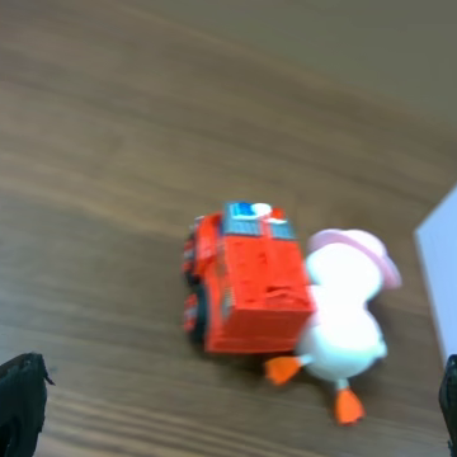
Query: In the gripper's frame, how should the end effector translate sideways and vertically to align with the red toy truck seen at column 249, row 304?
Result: Right by 0.1 in, then down by 1.9 in
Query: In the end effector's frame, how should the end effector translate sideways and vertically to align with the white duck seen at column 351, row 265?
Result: Right by 2.7 in, then down by 2.6 in
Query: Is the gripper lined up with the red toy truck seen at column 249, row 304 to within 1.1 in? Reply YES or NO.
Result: NO
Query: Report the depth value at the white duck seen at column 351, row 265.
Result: Approx. 10.6 in
